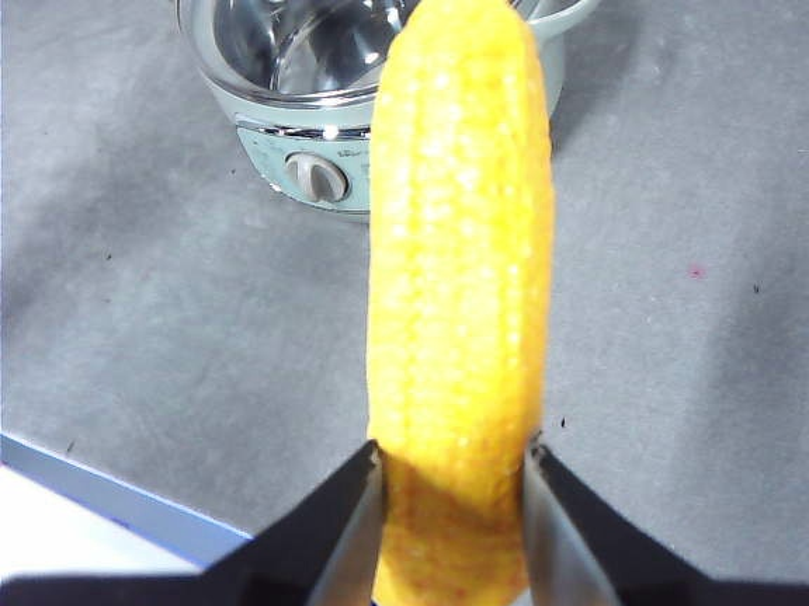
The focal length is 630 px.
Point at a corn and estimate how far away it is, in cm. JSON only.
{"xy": [462, 293], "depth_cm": 11.6}
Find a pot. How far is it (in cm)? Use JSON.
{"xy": [330, 135], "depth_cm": 36.5}
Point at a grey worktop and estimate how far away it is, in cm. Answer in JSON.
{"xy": [729, 307], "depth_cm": 39.7}
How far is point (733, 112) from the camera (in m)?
0.452
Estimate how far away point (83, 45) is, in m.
0.632
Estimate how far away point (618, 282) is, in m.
0.419
